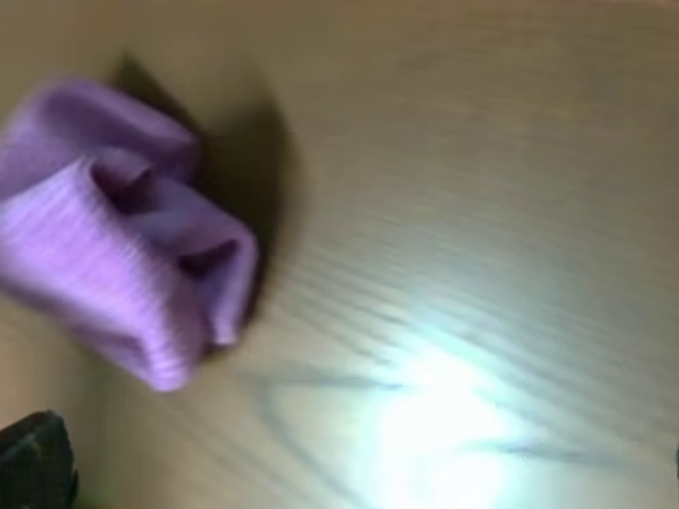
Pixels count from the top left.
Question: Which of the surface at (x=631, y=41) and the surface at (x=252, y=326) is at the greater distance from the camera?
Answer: The surface at (x=252, y=326).

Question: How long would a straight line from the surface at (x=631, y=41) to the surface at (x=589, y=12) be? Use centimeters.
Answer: 2.1 centimeters.

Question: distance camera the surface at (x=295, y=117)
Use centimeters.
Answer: 31.5 centimeters.

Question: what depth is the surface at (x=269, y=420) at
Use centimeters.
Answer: 34.3 centimeters.

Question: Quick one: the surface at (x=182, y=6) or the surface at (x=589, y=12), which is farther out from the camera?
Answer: The surface at (x=182, y=6).

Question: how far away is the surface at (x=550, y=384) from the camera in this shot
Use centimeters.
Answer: 26.3 centimeters.

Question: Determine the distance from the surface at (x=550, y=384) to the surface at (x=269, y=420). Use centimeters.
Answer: 15.3 centimeters.

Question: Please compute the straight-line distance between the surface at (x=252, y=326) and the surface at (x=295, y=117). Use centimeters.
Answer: 11.4 centimeters.

